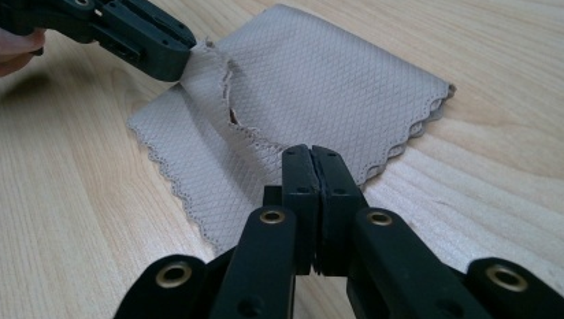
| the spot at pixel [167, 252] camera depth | 12.8 cm |
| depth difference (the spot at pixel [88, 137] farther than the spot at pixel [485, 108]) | 3.9 cm |
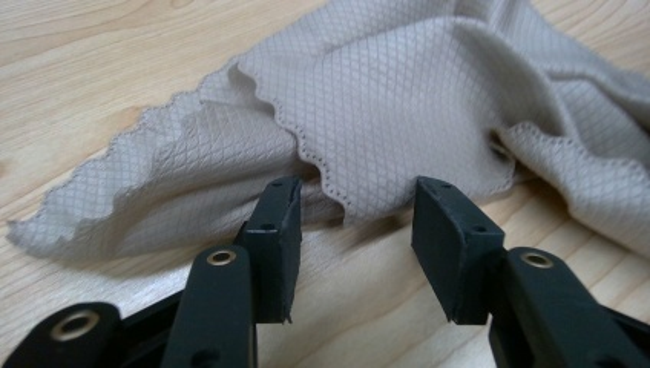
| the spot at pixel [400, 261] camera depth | 10.8 cm |
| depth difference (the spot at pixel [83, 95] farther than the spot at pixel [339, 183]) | 4.5 cm |
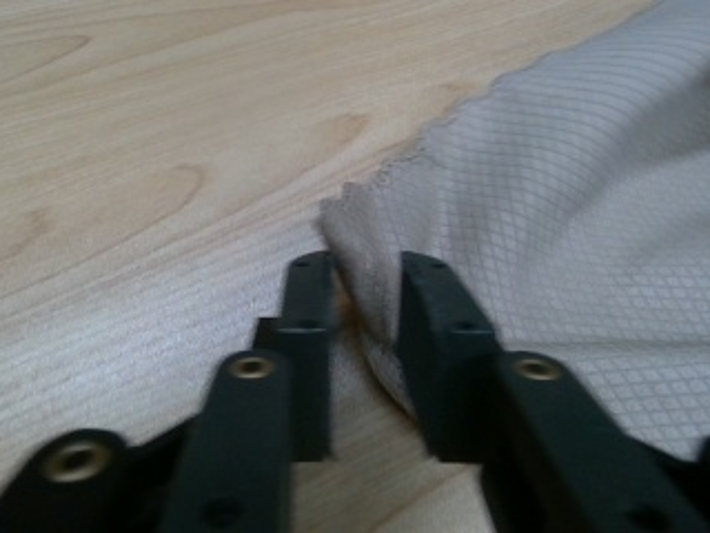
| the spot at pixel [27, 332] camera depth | 10.6 cm |
